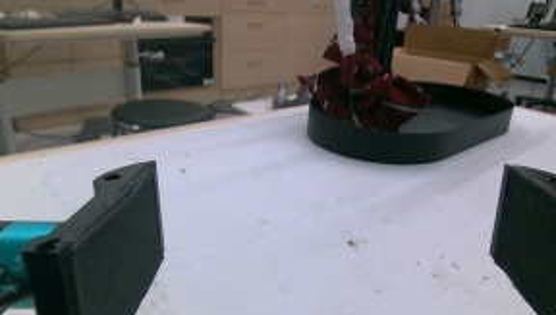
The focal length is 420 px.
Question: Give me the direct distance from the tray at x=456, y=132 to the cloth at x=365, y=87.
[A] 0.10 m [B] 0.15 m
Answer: A

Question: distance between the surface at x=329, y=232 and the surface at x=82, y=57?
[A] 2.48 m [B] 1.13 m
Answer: A

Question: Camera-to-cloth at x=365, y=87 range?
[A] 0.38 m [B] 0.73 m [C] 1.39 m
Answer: A

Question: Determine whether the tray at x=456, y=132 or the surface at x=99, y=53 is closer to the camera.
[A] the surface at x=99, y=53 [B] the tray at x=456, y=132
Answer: B

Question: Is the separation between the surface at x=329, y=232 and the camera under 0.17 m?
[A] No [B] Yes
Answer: A

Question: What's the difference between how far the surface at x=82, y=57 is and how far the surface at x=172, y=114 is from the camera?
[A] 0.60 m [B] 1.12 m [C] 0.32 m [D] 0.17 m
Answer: B

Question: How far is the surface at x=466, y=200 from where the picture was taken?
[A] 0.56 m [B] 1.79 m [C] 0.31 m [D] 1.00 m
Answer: C

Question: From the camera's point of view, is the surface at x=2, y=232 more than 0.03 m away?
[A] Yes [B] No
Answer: A

